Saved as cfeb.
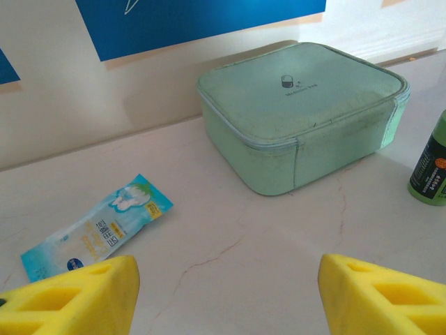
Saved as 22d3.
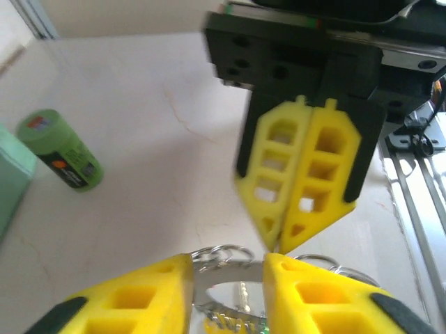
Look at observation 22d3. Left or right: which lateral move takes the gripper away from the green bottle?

right

